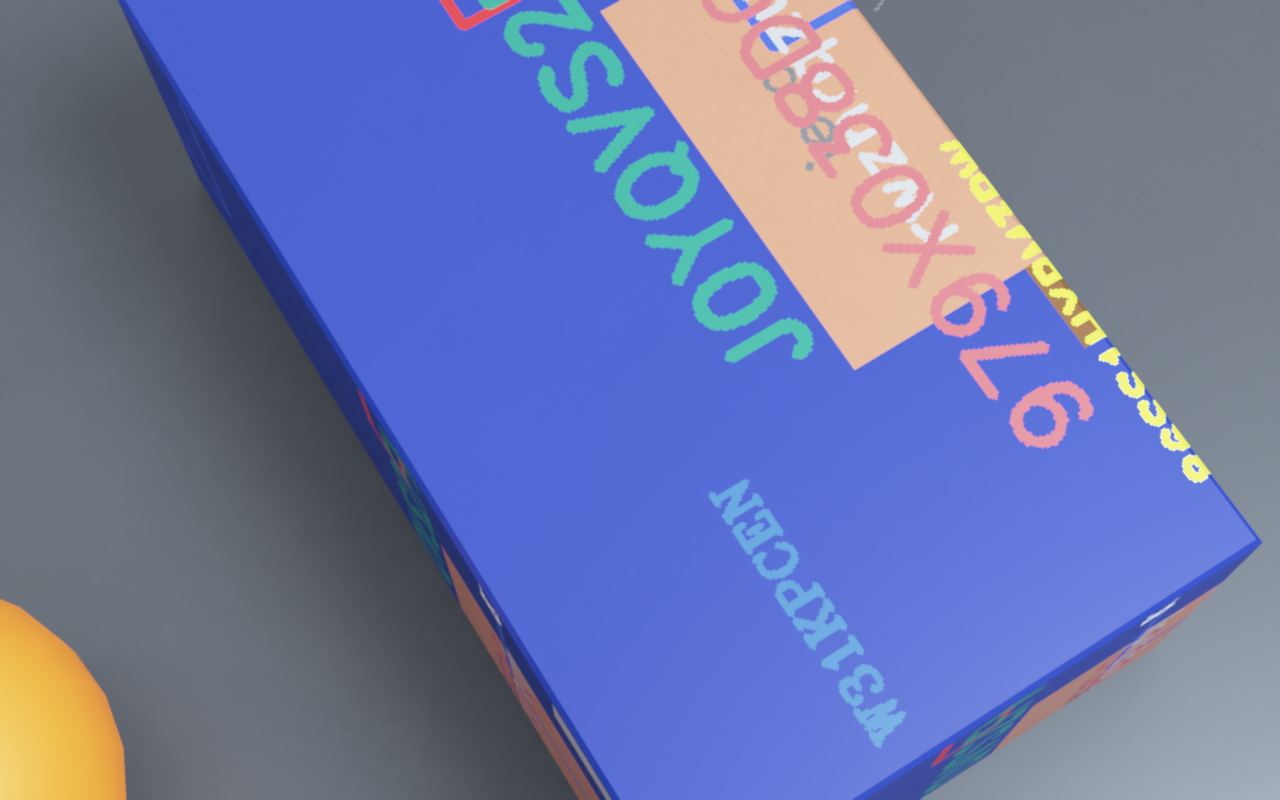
From the surface at 1115,552, how far is the surface at 348,105, in centimeters? No need to be exact. Don't use digits.
Thirteen centimetres

From the surface at 993,307, how far is the surface at 436,422, in centimeters? No need to be exact. Don't use digits.
Eight centimetres

From the surface at 306,348, how far is the surface at 157,95, in centimeters? No need to be exact. Don't use digits.
Six centimetres

Report the depth value at the surface at 1115,552. Give it in centimeters. No need to be exact. Don't use digits.
Twenty-seven centimetres

The surface at 942,623 — depth, in centimeters? No need to be exact. Don't use digits.
Twenty-seven centimetres

